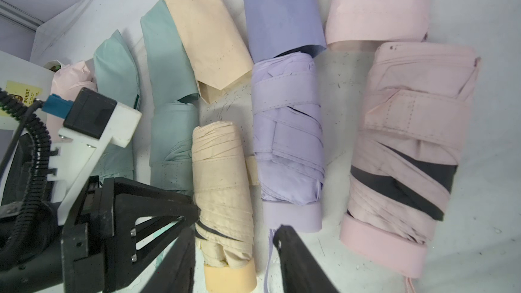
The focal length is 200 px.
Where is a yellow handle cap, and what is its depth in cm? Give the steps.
Pixel: (230, 277)
Edges: (205, 281), (256, 276)
Size in pixels = sqrt((256 - 205)**2 + (281 - 276)**2) = 51 px
True size ~ 5.1 cm
Distance from the camera = focal length * true size / size in pixels = 200 * 5.1 / 51 = 20.0 cm
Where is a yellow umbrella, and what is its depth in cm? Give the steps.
Pixel: (222, 183)
Edges: (200, 209), (251, 206)
Size in pixels = sqrt((251 - 200)**2 + (209 - 206)**2) = 51 px
True size ~ 5.2 cm
Distance from the camera = focal length * true size / size in pixels = 200 * 5.2 / 51 = 20.4 cm
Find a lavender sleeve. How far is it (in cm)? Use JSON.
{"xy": [278, 5], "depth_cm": 22.3}
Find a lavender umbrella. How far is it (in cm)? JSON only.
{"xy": [287, 134], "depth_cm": 18.7}
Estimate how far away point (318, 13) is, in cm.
21.7
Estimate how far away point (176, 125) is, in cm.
26.9
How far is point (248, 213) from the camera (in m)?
0.20
